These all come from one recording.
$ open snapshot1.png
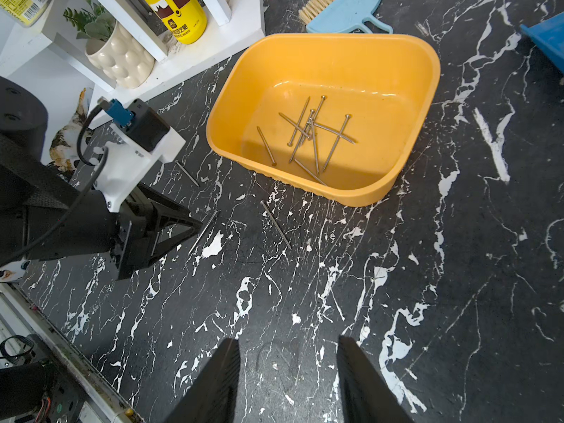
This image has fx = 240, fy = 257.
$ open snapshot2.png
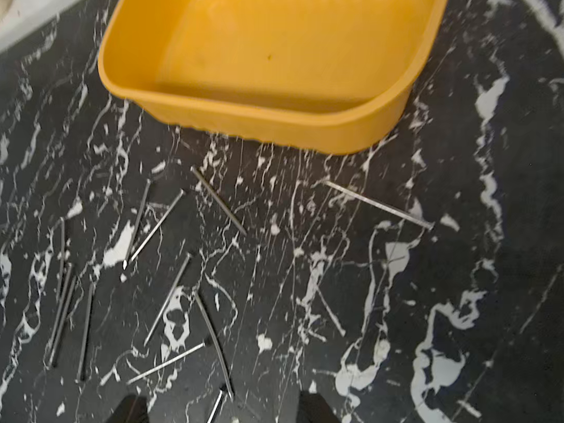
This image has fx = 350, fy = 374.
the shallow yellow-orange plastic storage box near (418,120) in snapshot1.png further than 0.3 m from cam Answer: no
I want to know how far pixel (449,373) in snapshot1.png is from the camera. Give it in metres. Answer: 0.195 m
